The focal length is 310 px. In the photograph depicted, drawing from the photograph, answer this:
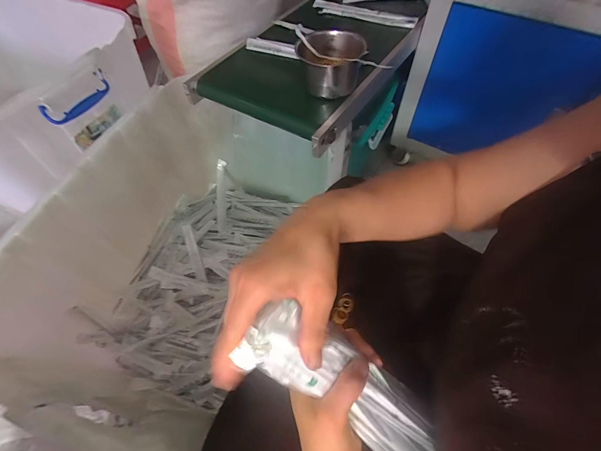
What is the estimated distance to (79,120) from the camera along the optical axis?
77.4 cm

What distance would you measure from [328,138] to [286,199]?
18.38 inches

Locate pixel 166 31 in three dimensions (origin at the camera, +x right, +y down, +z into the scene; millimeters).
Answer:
(-416, -604, 959)

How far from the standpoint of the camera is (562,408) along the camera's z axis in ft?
0.528

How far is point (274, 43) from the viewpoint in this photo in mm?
727

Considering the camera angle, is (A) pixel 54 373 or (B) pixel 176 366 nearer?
(A) pixel 54 373

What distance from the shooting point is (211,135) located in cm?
88.6

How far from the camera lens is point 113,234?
71.9 centimetres

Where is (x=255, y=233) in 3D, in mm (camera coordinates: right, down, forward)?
(-141, 25, 964)

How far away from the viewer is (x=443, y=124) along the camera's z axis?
90.7 centimetres

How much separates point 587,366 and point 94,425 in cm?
49.8

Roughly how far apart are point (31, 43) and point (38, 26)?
0.101 metres

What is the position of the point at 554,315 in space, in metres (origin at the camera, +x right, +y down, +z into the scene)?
(0.154, 0.054, 0.186)

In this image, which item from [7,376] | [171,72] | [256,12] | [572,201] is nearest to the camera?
[572,201]

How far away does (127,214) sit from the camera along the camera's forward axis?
743mm

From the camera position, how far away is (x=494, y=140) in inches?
35.51

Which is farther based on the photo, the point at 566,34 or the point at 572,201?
the point at 566,34

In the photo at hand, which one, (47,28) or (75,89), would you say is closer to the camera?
(75,89)

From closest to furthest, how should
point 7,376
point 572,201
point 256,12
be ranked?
1. point 572,201
2. point 7,376
3. point 256,12

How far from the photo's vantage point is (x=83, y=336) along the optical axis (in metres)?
0.676

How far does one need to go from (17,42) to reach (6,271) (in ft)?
3.408

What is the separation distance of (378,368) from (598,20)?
79.7cm

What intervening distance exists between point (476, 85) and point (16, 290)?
107.9 centimetres
